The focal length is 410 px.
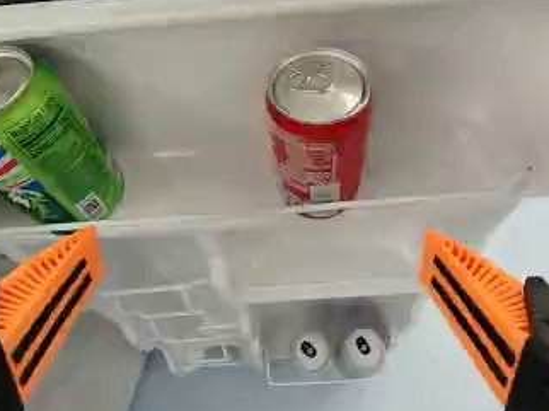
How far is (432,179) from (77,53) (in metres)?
0.239

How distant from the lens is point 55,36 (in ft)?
0.674

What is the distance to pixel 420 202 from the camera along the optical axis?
255 mm

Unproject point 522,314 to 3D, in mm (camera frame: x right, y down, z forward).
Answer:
(76, 33, 133)

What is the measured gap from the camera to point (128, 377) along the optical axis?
81.0 centimetres

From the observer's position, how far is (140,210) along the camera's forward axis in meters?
0.285

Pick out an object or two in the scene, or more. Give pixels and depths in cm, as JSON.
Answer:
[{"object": "green can", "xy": [23, 142], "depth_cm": 19.6}, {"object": "red can", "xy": [319, 132], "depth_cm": 19.6}]

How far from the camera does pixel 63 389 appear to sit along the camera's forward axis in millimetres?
684

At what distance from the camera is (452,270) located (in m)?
0.160

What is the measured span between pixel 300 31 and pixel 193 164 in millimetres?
131

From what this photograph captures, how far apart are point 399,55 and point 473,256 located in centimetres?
12.6

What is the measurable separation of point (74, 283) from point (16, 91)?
0.345ft

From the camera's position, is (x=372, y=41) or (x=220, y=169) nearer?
(x=372, y=41)

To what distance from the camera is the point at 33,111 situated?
194 millimetres

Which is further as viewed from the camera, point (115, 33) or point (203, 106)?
point (203, 106)

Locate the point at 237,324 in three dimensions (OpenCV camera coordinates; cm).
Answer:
(-4.7, 14.7, 53.8)

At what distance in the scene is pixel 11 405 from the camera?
0.409 feet

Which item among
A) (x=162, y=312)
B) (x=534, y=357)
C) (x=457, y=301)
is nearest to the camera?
(x=534, y=357)
